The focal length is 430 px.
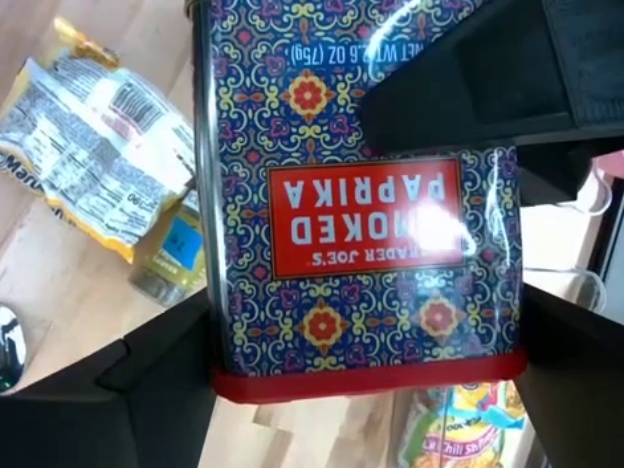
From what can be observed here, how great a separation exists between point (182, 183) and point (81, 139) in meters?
0.068

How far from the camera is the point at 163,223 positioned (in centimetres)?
31.6

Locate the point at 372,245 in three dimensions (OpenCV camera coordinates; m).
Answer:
(0.012, 0.002, 0.083)

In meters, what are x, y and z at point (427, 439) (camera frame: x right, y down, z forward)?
(0.106, 0.189, 0.391)

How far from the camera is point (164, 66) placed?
1.119 feet

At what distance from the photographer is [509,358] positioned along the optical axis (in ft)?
0.279

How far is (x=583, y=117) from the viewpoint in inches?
2.80

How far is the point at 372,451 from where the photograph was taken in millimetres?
424

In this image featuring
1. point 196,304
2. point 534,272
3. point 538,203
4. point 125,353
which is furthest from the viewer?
point 534,272

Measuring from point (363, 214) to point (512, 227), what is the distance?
30mm

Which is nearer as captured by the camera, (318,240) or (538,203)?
(318,240)

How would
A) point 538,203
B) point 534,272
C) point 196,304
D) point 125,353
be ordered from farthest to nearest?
point 534,272
point 538,203
point 196,304
point 125,353

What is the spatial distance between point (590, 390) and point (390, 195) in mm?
51

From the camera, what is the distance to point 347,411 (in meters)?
0.411

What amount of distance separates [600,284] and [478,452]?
0.285m

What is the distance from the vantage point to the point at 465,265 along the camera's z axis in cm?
8.4

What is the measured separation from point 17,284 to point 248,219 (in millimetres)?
297

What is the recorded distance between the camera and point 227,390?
0.085 m

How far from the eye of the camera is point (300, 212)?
8.3 cm

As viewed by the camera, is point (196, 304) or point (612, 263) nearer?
point (196, 304)

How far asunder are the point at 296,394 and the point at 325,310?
17 millimetres

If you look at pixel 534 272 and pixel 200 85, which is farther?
pixel 534 272

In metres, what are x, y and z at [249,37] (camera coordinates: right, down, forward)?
(-0.012, -0.038, 0.083)
